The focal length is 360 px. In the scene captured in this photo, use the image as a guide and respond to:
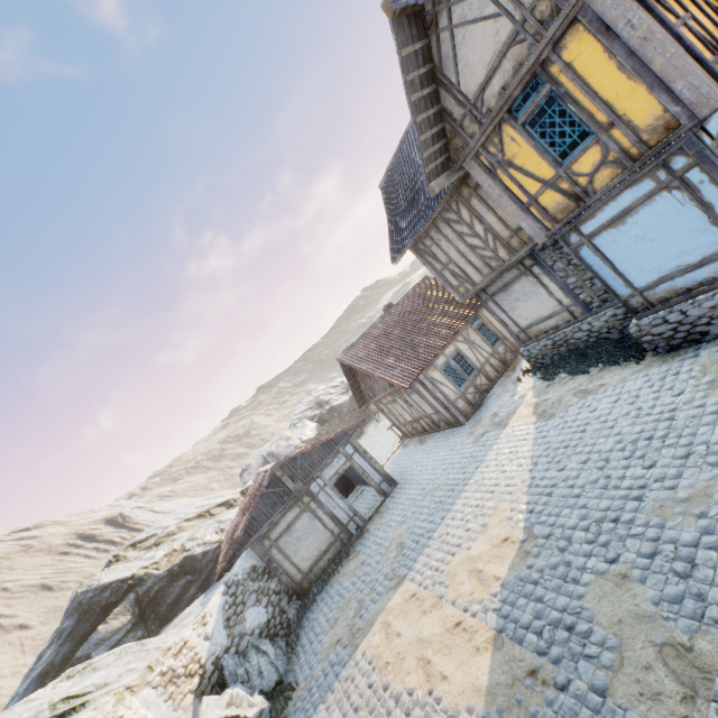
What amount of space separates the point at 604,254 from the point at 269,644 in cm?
1485

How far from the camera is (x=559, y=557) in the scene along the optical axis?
659 centimetres

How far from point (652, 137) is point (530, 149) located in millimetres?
2287

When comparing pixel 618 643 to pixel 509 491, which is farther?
pixel 509 491

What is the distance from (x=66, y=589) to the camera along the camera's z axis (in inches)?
1480

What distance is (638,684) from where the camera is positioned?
4312mm

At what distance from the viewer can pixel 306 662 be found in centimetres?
1026

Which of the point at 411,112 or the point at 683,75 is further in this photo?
the point at 411,112

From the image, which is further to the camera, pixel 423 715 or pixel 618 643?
pixel 423 715

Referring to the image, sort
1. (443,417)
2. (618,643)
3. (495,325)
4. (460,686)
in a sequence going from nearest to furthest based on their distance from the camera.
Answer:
(618,643) → (460,686) → (443,417) → (495,325)

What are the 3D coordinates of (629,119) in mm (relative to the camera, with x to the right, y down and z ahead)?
(5183, -4582, 6867)

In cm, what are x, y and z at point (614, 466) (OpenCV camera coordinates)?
(519, 218, 730)

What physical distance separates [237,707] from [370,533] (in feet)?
21.1

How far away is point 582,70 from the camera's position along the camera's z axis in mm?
6867

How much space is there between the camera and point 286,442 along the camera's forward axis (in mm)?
37000

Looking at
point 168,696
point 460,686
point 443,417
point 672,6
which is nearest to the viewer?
point 460,686

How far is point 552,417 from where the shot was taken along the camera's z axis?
34.6 feet

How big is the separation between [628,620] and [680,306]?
6718 mm

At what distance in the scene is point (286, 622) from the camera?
12.6 metres

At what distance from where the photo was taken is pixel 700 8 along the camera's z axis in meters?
6.86

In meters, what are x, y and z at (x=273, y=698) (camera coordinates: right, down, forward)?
(-2.35, 9.31, 9.84)

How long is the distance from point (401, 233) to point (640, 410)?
9478 mm

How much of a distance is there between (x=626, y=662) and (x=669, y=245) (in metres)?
7.70
